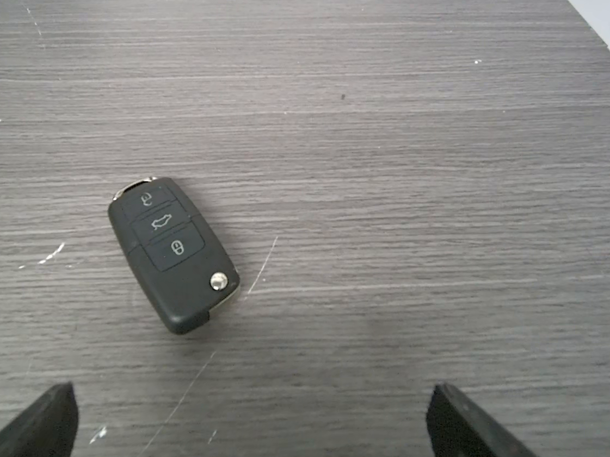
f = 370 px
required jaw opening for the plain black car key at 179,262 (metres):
0.034
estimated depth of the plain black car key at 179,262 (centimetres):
14.7
